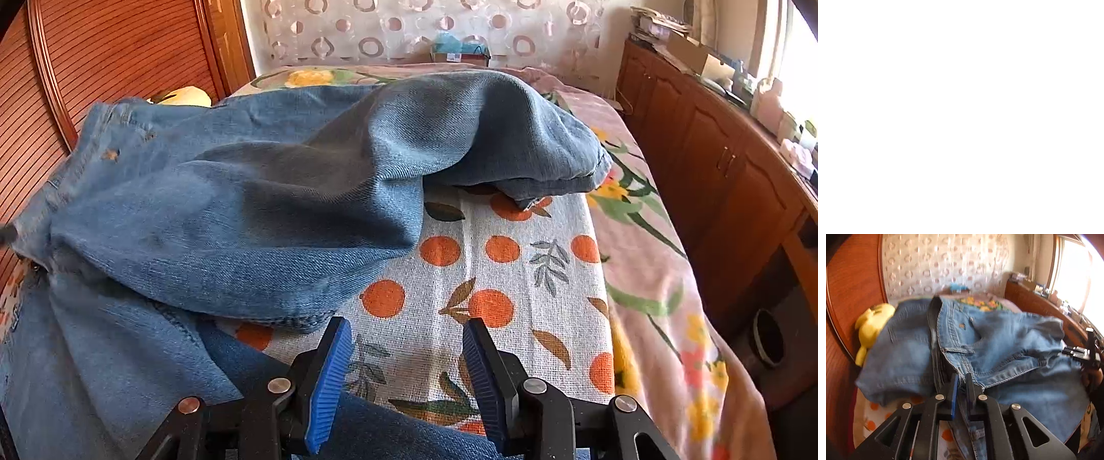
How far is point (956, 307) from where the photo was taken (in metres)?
0.26

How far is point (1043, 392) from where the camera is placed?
138mm

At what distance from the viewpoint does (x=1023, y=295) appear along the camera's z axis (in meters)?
1.45

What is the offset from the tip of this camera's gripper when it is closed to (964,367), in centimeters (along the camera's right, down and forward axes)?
(0.3, -1.4, 0.9)

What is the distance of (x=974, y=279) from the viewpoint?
1.64 metres

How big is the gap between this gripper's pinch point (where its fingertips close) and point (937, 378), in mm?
37

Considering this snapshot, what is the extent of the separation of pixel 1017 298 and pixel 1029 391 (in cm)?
202.6

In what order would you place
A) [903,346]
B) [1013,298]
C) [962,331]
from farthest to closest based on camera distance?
[1013,298], [962,331], [903,346]

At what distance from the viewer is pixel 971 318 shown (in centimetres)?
26.2

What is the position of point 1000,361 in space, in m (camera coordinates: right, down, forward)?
(0.059, 0.016, 0.163)

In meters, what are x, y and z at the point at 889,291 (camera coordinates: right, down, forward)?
(-1.322, -1.075, 1.381)

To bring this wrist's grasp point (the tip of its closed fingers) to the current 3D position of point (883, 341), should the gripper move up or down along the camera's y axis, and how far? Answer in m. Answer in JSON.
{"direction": "up", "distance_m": 0.053}

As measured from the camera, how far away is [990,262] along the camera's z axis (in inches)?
54.88

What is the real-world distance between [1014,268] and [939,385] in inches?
97.10

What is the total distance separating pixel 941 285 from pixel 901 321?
1779 mm

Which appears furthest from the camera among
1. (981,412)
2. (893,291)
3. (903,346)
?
(893,291)

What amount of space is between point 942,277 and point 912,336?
72.42 inches

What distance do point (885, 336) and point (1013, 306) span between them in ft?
4.54

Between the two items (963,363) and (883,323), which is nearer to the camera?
(963,363)

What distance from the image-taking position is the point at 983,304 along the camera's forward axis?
107.3 centimetres

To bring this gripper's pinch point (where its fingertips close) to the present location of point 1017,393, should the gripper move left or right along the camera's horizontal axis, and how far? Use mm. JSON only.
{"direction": "right", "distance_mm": 87}

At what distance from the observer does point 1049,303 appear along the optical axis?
1005mm

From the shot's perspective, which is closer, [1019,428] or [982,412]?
[1019,428]

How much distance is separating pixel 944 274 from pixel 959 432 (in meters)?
1.99

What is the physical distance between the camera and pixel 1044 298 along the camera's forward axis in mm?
1166

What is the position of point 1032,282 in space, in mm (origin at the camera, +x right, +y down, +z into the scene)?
(1141, -1119, 1217)
